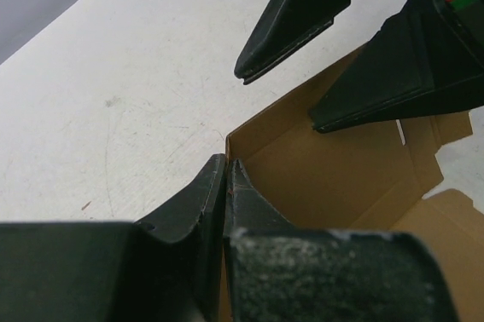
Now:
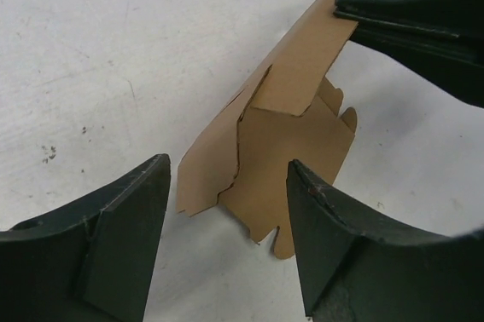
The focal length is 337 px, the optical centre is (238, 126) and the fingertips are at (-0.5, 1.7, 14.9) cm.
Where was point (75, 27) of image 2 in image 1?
[175, 113]
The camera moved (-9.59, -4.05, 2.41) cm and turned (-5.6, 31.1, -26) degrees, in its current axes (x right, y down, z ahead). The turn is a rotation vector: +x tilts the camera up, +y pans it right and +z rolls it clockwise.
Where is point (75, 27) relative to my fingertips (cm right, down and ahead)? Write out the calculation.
Match in image 1: (175, 113)
Lens distortion: small
Corrected for the turn = (175, 113) rotated by (5.6, -31.1, 26) degrees = (-29, -14)
Disparity in x = -29 − 75 = -104 px
Pixels from centre = -29 − 238 = -267 px
Depth = (focal length × move right − pixels from centre × move ahead) ÷ disparity = (337 × (-9.59) − (-267) × 2.41) ÷ (-104) = (-3231.83 − (-643.47)) ÷ (-104) = -2588.36 ÷ (-104) = 24.9 cm
Right of the camera ≈ -12.2 cm
Down from the camera ≈ -7.4 cm
Offset = (right, down, depth) − fingertips = (-12.2, -7.4, 24.9) − (-0.5, 1.7, 14.9) = (-11.7, -9.1, 10.0) cm
Is that point where the fingertips would close? no
